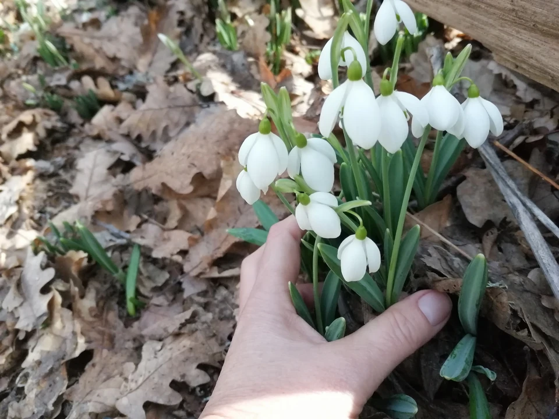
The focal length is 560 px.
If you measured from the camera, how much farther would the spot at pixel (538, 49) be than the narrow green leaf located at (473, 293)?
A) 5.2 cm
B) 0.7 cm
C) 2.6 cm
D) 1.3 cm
A
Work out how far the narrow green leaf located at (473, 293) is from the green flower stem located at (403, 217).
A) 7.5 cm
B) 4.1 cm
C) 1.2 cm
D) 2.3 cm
B
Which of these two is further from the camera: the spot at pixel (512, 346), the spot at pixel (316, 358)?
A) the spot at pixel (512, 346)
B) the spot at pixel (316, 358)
A
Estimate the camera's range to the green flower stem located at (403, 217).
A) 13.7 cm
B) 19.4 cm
B
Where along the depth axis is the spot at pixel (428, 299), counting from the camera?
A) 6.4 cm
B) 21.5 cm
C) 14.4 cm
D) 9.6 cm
B
